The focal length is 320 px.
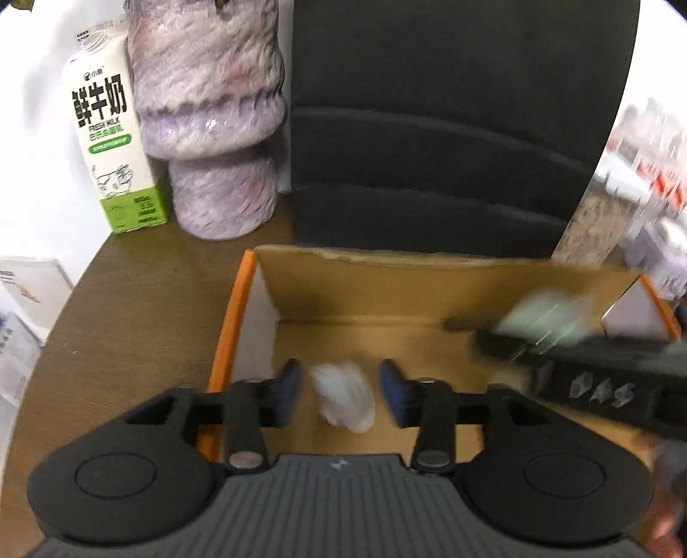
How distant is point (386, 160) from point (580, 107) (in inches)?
6.62

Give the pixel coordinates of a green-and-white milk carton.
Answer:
[112, 137]

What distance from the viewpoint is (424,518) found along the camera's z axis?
4.2 centimetres

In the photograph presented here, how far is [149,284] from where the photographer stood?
0.827 ft

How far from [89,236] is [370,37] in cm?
55.1

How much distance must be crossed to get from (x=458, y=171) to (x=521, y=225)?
0.276 ft

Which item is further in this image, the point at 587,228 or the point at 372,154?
the point at 587,228

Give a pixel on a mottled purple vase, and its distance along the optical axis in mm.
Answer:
(211,120), 195 mm

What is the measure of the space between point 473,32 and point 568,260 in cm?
26.1

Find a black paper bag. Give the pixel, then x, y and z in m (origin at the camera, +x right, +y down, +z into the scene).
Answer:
(451, 129), at (0.080, -0.115, 0.204)

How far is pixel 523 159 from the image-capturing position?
211 mm

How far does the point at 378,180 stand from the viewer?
0.241 m

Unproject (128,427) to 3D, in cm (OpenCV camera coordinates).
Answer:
(-5.3, 3.5, 6.1)

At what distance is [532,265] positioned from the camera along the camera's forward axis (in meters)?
0.189

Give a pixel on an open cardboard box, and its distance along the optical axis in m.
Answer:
[387,292], 0.211 m

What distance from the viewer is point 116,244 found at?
286 mm

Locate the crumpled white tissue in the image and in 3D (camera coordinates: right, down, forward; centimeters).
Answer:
[344,399], at (0.1, 6.3, 17.1)

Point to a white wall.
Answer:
(30, 142)

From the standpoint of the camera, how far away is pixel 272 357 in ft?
0.676

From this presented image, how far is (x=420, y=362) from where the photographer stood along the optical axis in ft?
0.701

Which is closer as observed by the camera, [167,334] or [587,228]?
[167,334]

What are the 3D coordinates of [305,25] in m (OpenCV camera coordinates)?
(-0.023, -0.169, 0.155)

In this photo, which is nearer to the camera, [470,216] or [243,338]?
[243,338]
